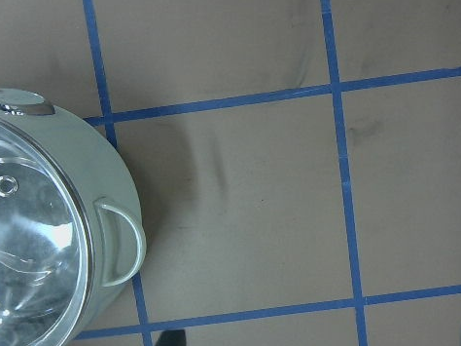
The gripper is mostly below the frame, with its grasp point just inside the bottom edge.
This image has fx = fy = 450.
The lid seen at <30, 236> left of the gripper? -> Yes
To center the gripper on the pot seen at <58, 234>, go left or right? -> left
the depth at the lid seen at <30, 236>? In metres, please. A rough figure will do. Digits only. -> 0.44
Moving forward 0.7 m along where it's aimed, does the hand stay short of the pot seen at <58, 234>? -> No
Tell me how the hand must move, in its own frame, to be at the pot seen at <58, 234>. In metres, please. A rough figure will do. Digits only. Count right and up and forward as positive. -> (-0.24, -0.03, 0.29)
